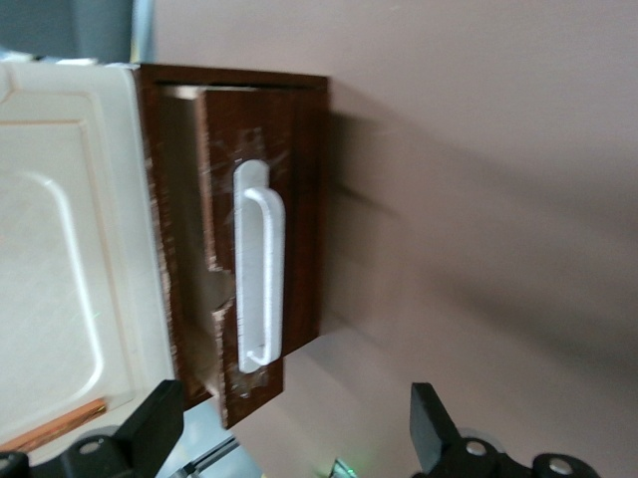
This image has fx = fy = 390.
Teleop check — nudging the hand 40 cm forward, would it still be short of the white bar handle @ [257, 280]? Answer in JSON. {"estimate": false}
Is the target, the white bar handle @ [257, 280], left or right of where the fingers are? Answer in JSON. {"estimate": "left"}
